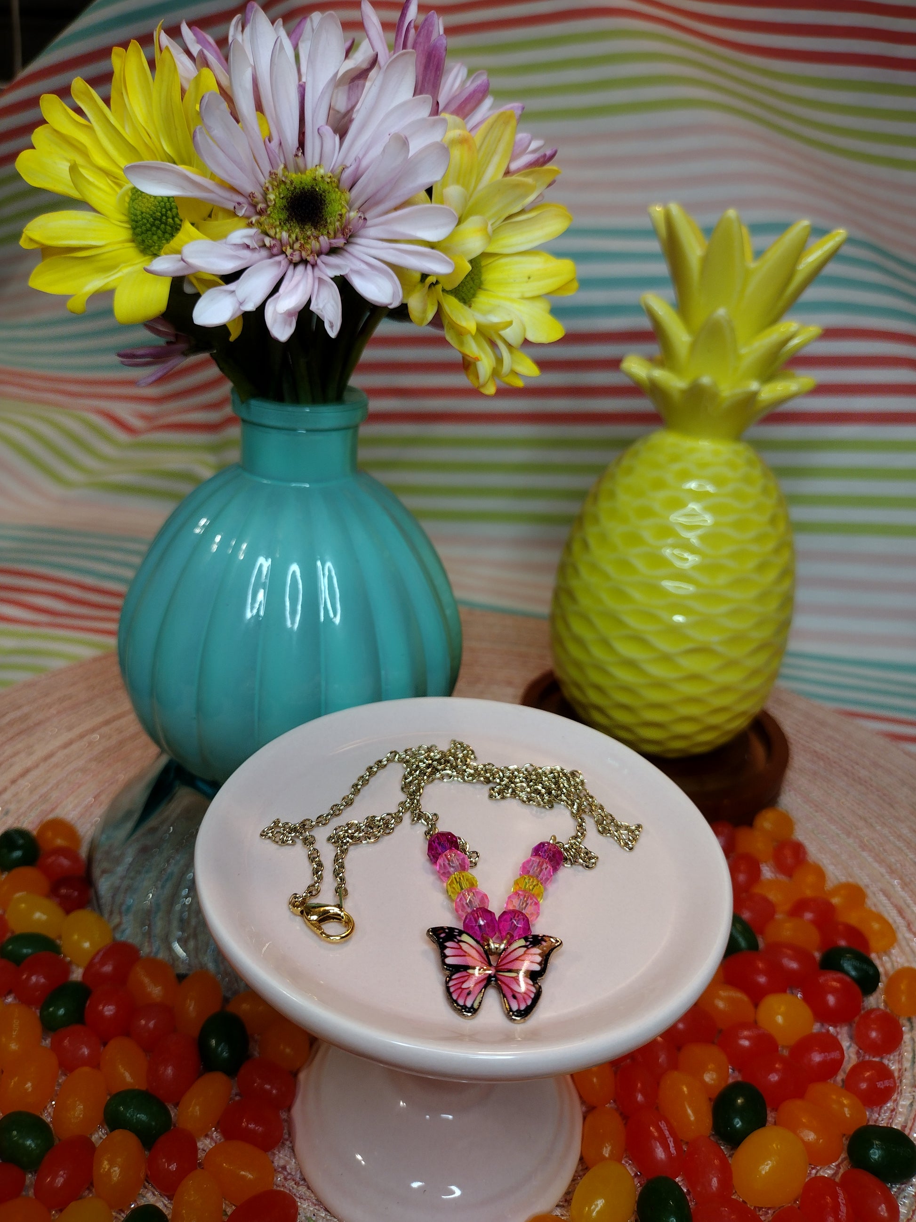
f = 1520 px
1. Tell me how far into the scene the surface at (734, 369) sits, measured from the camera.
Somewhere near 19.7 in.
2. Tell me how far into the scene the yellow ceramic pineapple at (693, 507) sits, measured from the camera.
Somewhere near 19.7 in.
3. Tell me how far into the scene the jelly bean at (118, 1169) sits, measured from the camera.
Somewhere near 15.0 in.
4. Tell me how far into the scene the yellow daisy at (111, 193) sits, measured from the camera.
Somewhere near 15.4 in.
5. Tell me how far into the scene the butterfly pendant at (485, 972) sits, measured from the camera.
Somewhere near 14.1 in.
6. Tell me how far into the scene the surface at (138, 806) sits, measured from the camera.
Somewhere near 19.2 in.
